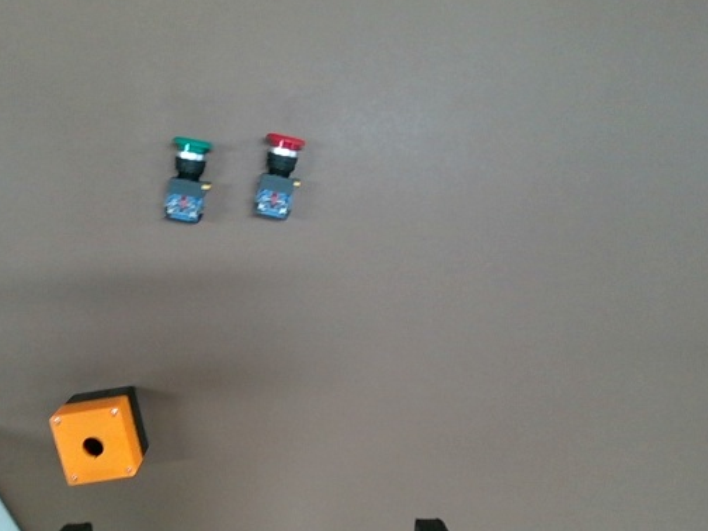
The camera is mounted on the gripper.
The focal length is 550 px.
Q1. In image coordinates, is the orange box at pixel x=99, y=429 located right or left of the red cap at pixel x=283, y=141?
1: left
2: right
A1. 1: left

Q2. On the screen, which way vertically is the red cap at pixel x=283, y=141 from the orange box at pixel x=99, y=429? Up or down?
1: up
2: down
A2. 1: up

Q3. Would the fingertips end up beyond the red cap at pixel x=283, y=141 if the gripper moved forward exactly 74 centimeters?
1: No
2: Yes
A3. 2: Yes

